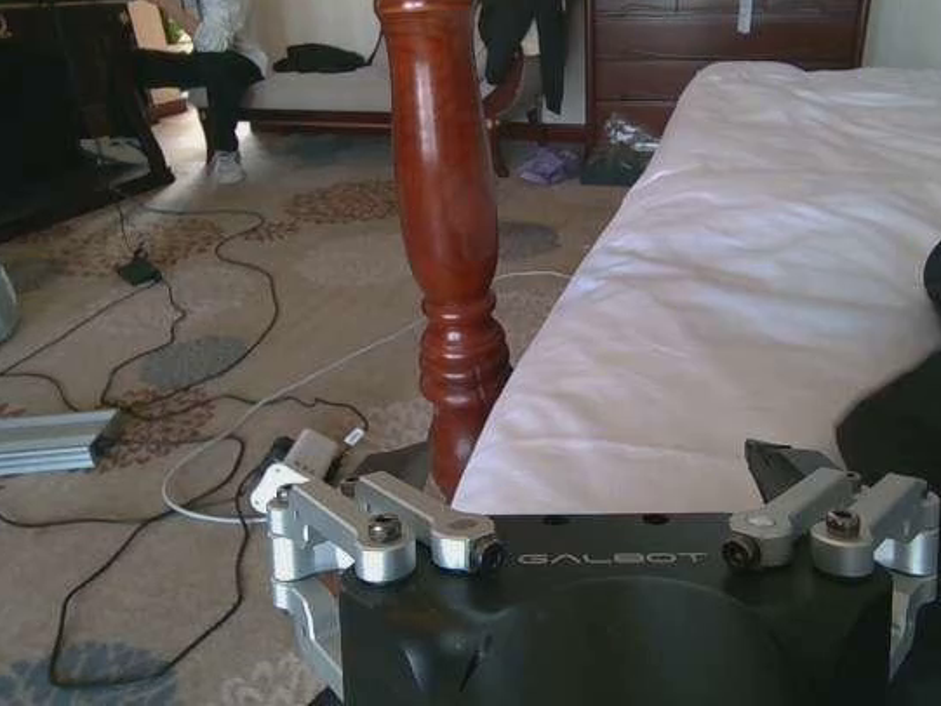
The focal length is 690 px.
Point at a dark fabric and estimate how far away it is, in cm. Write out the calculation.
Location: (313, 58)
Edges: (282, 58), (364, 58)
Size in pixels = 364 - 282 = 82 px
Physical size ~ 43.9 cm
Distance = focal length * physical size / size in pixels = 690 * 43.9 / 82 = 369.4 cm
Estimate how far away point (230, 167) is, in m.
3.184
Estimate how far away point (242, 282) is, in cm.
209.7
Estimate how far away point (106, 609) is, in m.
1.014
